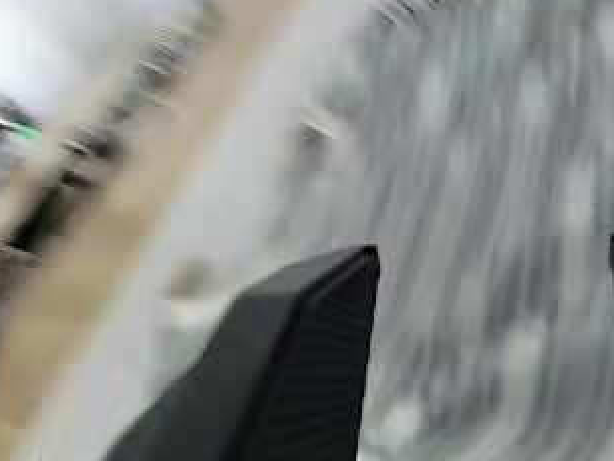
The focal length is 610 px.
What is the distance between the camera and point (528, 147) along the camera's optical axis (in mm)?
270

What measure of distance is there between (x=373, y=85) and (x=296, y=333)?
0.40 meters

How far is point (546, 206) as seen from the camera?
0.785 feet

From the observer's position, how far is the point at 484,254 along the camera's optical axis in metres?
0.25

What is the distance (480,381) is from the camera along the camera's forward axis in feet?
0.71

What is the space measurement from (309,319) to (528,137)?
23.1 cm

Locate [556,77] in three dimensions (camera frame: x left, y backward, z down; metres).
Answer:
(-0.121, -0.281, -0.076)

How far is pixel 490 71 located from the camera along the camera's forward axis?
1.089 ft

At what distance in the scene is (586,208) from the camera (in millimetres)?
222

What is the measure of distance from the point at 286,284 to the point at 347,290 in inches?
0.41

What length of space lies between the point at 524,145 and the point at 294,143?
9.97 inches

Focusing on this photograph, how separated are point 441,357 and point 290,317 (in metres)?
0.18

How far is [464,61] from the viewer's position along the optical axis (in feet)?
1.19

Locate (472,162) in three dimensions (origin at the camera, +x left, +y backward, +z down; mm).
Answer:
(-83, -298, -35)

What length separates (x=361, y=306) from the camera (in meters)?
0.09

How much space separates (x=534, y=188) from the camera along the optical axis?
9.85 inches

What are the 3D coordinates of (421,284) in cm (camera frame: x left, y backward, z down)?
(-5.2, -27.3, 2.5)
